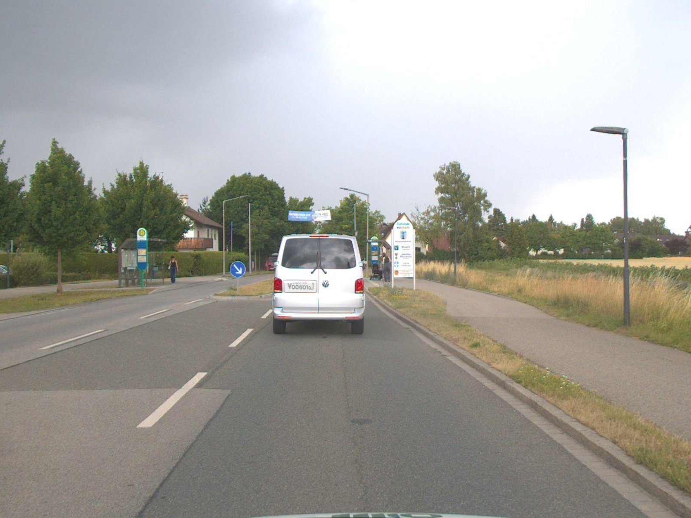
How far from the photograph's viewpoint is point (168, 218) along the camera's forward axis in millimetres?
42475

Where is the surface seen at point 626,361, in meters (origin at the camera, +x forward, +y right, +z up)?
(10.66, 4.29, -1.49)

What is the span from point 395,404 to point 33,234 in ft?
94.3

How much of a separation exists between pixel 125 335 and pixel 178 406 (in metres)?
7.20

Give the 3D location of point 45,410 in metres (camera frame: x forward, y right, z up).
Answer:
(6.90, -2.96, -1.42)

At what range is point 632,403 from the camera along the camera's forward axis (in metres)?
7.34

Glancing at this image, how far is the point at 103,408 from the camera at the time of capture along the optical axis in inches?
279

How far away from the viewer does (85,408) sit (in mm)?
6972

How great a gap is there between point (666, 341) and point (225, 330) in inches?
341

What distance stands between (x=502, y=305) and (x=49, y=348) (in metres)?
14.5

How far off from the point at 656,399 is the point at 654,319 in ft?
24.6

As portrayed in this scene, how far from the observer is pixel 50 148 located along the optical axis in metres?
32.4

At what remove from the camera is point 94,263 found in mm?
56335

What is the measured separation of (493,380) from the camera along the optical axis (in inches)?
351

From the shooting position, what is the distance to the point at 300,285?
13.3 metres

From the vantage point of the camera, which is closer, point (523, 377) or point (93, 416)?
point (93, 416)

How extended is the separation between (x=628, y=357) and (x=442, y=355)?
2.90 meters

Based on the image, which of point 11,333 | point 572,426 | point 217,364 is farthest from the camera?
point 11,333

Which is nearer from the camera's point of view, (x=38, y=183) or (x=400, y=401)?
(x=400, y=401)

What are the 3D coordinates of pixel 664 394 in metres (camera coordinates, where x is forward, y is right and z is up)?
(7.87, 3.60, -1.46)

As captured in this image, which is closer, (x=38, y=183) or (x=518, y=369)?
(x=518, y=369)

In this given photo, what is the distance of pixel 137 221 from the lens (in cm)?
4177

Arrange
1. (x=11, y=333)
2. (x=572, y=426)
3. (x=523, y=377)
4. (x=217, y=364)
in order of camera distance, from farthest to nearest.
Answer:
(x=11, y=333) > (x=217, y=364) > (x=523, y=377) > (x=572, y=426)
